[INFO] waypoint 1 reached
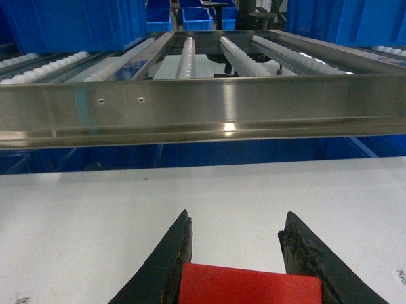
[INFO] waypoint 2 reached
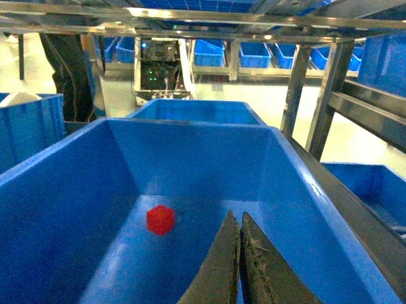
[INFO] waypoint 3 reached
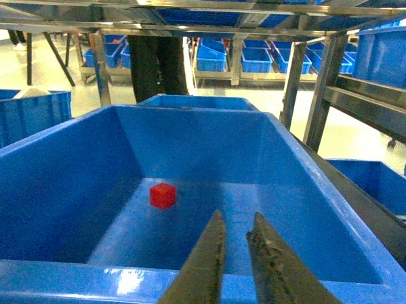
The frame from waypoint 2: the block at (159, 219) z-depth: 467 millimetres
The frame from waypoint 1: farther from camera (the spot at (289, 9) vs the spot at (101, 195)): the spot at (289, 9)
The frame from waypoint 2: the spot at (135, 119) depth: 555 millimetres
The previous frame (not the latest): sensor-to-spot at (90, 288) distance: 372 millimetres
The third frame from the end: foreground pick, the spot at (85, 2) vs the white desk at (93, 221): the white desk at (93, 221)
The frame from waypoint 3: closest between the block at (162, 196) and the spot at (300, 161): the spot at (300, 161)
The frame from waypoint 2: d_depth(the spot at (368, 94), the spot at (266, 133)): 188 millimetres
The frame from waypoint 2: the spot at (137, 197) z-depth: 587 millimetres
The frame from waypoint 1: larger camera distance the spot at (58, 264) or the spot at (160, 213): the spot at (160, 213)
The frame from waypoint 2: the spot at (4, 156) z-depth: 716 millimetres
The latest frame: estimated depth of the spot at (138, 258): 397 millimetres
